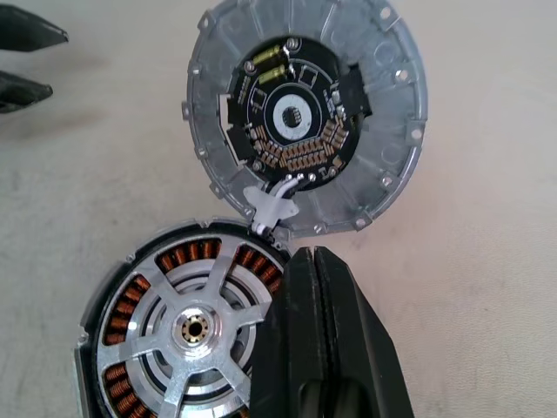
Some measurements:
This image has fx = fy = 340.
Q: Work out how far the rotor at 193,326 is from the camera's viewpoint.
A: 10.7 cm.
Q: Work out how far the housing at 123,300 is from the camera's viewpoint.
A: 11.2 cm.
Q: Work out how far the lid at 305,114 is from the camera's viewpoint.
A: 11.5 cm.
Q: Work out how far pixel 84,271 is from the camera's viewpoint.
A: 17.6 cm.
Q: Work out how far pixel 37,225 is from the camera's viewpoint.
A: 19.3 cm.
Q: Work out how far pixel 178,366 is from the camera's viewpoint.
A: 10.0 cm.
